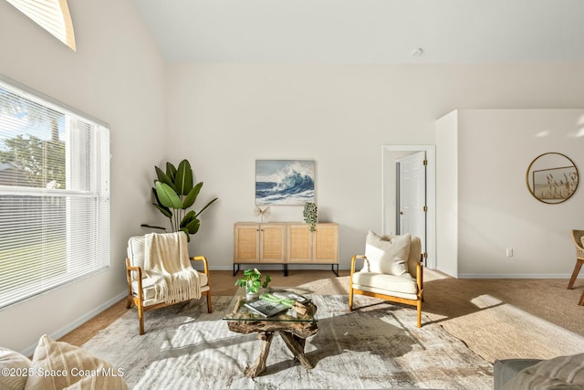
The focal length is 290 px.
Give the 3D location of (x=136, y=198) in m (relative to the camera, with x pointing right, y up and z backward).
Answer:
(-2.27, -0.05, -4.29)

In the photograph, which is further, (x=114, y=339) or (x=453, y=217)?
(x=453, y=217)

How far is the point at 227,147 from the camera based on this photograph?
541 cm

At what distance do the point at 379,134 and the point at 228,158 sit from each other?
2.82 metres

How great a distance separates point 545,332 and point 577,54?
5.07 metres

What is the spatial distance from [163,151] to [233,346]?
3.88 meters

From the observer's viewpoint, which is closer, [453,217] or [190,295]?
[190,295]

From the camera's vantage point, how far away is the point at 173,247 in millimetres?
3516

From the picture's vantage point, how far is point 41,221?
2.63m

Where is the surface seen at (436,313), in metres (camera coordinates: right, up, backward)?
(1.64, -1.34, -3.33)

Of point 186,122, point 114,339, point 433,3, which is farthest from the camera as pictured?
point 186,122

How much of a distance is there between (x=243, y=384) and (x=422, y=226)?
181 inches

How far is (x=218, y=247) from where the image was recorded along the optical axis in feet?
17.6

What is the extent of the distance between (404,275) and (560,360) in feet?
7.61

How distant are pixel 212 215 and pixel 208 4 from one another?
3.35 metres

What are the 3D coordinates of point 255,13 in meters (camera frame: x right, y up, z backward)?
(-0.56, 2.76, -4.47)

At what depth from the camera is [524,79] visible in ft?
17.5

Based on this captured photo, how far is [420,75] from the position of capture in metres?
5.43

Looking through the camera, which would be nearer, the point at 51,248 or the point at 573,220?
the point at 51,248

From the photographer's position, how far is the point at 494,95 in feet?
17.6

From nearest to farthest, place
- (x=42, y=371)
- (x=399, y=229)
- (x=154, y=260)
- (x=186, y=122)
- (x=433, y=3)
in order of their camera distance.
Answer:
(x=42, y=371), (x=154, y=260), (x=433, y=3), (x=186, y=122), (x=399, y=229)

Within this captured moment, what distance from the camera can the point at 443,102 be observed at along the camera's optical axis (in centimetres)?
543

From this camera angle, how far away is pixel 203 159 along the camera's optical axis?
5.39m
